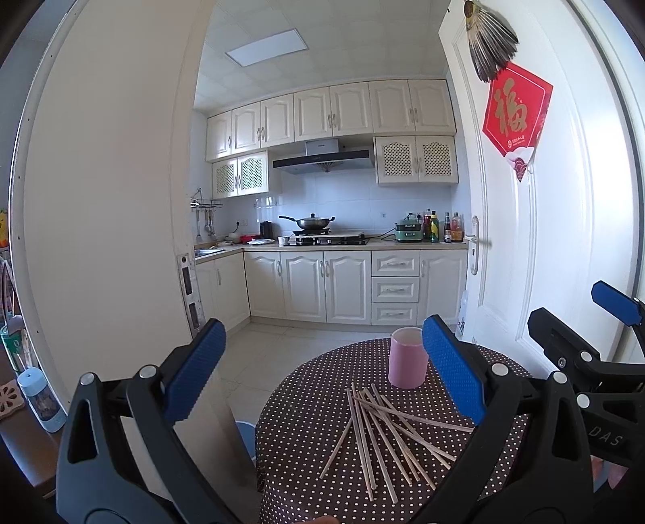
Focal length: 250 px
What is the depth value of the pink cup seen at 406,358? approx. 0.41 meters
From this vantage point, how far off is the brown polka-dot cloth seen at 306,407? approx. 0.39 meters
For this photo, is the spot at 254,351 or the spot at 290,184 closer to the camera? the spot at 254,351
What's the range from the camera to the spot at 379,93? approx. 1.84 meters
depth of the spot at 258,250 approx. 2.19 meters
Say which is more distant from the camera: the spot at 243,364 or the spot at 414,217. the spot at 414,217
